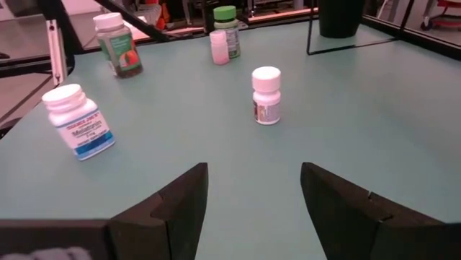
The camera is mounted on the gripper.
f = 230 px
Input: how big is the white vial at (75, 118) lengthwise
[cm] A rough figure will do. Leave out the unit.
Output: 9
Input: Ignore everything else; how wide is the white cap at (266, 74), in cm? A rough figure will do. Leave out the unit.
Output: 3
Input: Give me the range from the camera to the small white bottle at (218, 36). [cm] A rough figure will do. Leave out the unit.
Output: 45
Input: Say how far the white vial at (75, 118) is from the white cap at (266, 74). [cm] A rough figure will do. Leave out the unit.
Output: 23
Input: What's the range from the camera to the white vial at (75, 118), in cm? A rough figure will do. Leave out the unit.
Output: 26
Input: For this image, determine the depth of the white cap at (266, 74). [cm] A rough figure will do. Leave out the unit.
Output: 28
